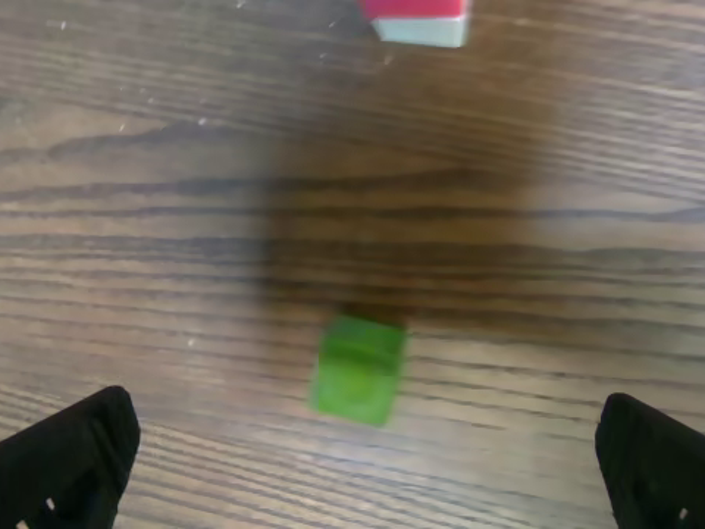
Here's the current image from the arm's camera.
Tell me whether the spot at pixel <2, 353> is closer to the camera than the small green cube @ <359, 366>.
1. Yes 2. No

2.

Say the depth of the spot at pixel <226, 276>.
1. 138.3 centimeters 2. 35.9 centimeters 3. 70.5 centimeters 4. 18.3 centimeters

4.

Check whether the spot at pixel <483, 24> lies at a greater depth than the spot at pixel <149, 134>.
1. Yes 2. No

2.

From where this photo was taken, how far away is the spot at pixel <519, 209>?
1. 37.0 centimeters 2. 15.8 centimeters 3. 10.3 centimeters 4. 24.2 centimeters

2.

